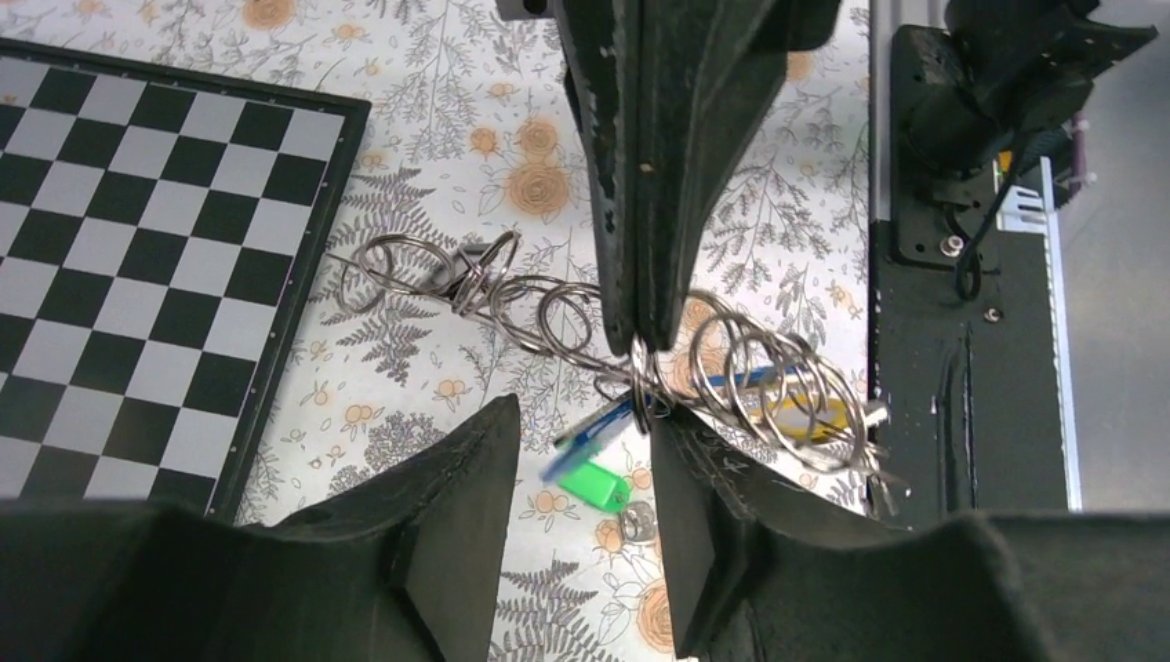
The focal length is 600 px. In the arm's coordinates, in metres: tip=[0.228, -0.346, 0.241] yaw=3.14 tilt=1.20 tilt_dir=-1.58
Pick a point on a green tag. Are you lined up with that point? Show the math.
Green tag: at (591, 483)
Spot straight below the gripper: (578, 485)
Error right in the image ≈ 0.008 m
Error up in the image ≈ 0.001 m
Image right, in the arm's axes = (cos(yaw), sin(yaw)) = (cos(3.14), sin(3.14)) = (-1.000, 0.002)
Image up, in the arm's axes = (-sin(yaw), cos(yaw)) = (-0.002, -1.000)
Move = error right × image right + error up × image up = 0.008 × (-1.000, 0.002) + 0.001 × (-0.002, -1.000) = (-0.008, -0.001) m
New position = tip + move = (0.228, -0.346) + (-0.008, -0.001) = (0.220, -0.347) m
Length of the move = √((-0.008)² + (-0.001)²) = 0.008 m
Lined up (within 0.02 m)? 0.008 < 0.02, so yes
